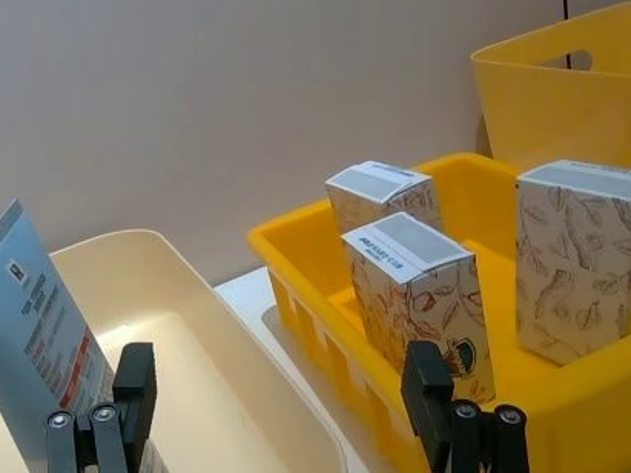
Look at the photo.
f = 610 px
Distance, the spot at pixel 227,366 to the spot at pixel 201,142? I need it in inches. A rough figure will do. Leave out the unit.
8
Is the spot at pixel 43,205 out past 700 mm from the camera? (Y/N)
N
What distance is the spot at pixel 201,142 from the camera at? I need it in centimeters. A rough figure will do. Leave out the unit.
47
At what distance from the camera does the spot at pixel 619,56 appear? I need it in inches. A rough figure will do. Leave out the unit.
24
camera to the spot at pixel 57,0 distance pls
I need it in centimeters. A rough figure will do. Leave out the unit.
40
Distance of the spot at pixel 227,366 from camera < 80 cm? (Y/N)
Y
